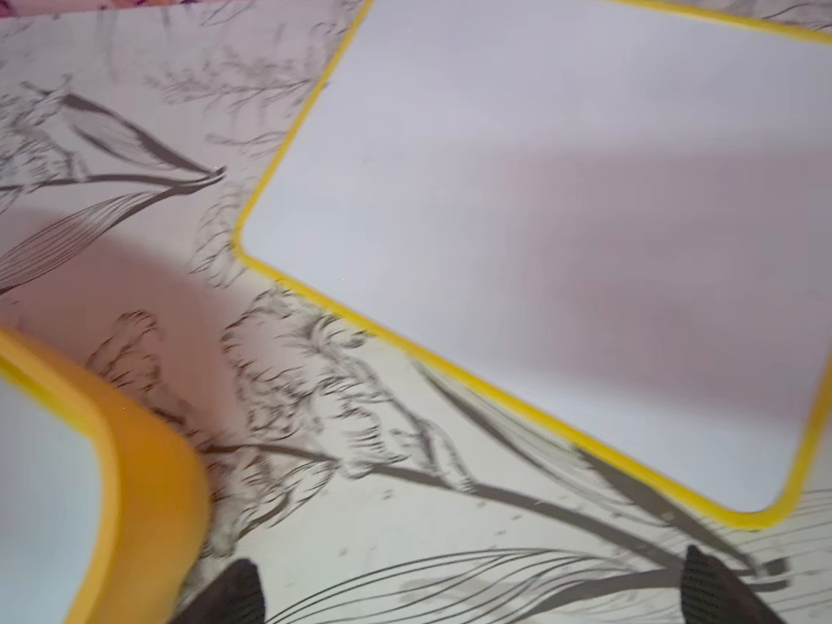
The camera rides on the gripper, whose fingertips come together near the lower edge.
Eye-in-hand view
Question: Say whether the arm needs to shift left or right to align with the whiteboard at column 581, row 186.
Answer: right

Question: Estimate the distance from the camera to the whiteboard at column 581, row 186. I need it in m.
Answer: roughly 0.245 m

